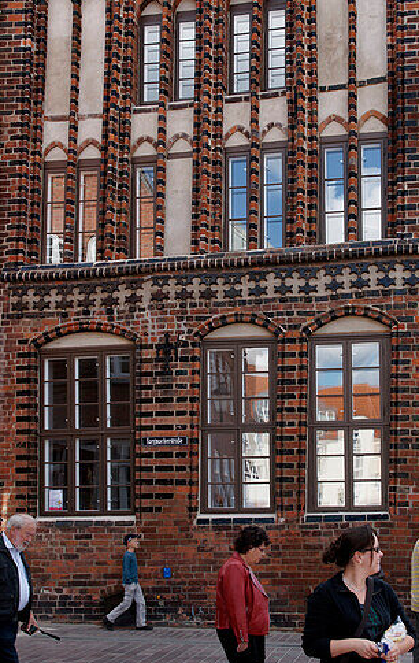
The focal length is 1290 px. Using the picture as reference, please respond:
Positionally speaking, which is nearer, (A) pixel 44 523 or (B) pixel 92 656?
(B) pixel 92 656

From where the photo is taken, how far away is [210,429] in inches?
703

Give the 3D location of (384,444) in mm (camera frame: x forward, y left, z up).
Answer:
(16923, -2282, -1468)

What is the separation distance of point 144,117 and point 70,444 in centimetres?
485

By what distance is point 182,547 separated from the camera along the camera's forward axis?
17.7m

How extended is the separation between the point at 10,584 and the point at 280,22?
10.9 meters

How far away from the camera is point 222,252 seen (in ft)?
58.5

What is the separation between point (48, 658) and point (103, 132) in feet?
25.6

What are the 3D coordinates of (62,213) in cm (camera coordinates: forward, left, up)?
(1907, 218, 176)

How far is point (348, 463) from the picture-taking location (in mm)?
17111

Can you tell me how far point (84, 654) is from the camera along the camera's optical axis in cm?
1500

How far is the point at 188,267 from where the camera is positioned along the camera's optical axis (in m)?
17.9

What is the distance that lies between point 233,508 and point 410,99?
19.8ft

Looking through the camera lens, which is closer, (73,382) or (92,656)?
(92,656)

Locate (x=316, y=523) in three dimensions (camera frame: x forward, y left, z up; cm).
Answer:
(1704, -141, -250)

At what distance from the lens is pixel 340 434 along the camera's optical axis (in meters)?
17.2

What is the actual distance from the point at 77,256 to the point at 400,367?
5.15m

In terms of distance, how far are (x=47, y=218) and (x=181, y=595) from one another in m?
5.78

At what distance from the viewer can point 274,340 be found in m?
17.6

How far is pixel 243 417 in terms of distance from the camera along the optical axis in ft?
58.1
